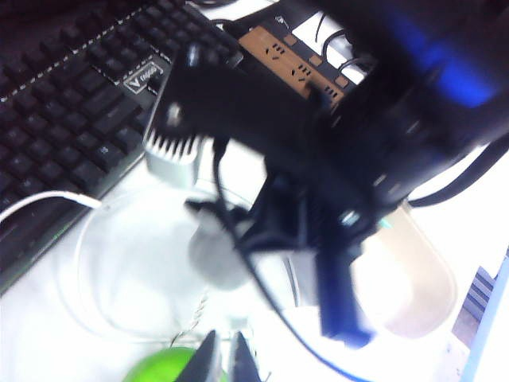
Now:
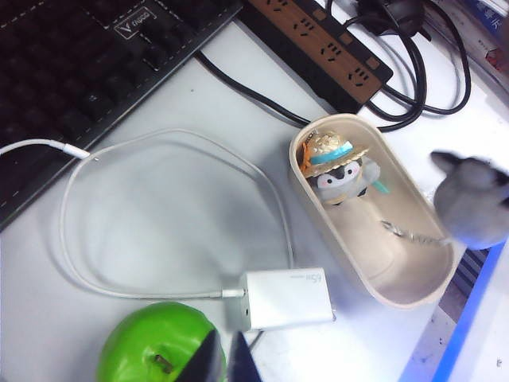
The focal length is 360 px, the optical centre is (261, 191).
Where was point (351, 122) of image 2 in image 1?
hidden
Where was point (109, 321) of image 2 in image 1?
[119, 366]
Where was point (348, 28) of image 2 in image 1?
[343, 71]
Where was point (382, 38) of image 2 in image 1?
hidden
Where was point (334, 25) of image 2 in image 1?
[329, 70]
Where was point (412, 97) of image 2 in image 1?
hidden
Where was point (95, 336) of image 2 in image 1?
out of view
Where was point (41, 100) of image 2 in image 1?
[57, 154]
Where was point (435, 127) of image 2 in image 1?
hidden
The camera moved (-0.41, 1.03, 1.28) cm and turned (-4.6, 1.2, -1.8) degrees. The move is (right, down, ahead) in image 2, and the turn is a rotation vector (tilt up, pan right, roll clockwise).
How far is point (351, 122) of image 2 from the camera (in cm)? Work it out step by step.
Match in image 1: hidden, so can't triangulate
Estimated depth ≈ 36.3 cm
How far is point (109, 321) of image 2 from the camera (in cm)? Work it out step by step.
Match in image 1: (119, 366)
Lens distortion: small
With the camera's turn undone = (119, 366) rotated by (4.6, -1.2, 1.8) degrees = (110, 328)
Disparity in y = 328 − 321 = 7 px, too small to triangulate
Estimated depth ≈ 26.8 cm
